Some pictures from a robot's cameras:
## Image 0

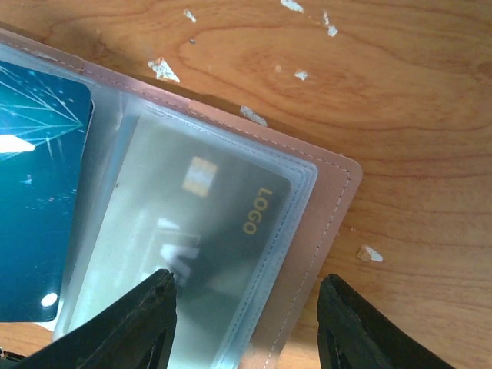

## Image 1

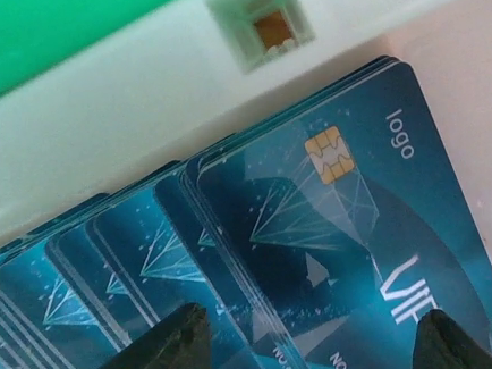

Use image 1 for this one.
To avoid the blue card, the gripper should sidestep left.
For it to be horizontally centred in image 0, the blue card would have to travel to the right.
